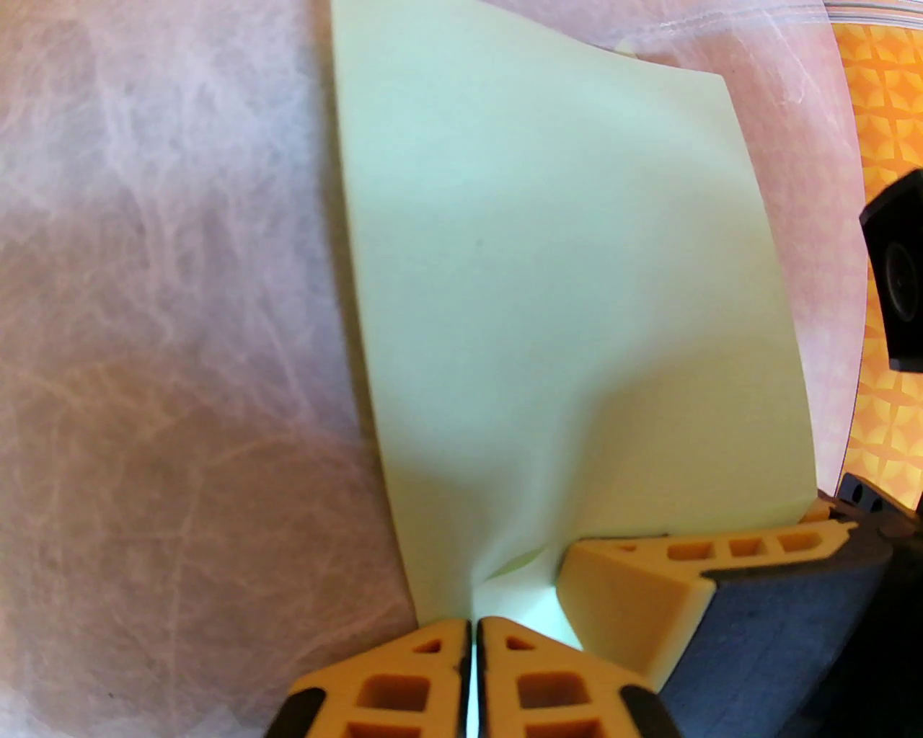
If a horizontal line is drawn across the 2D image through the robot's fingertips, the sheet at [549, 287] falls above it.
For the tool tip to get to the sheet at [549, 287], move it 22 mm right, 60 mm up and 20 mm forward.
